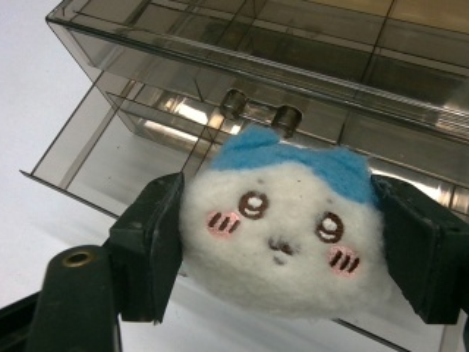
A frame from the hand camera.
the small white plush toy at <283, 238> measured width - 4.9 cm
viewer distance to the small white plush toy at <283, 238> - 6.9 cm
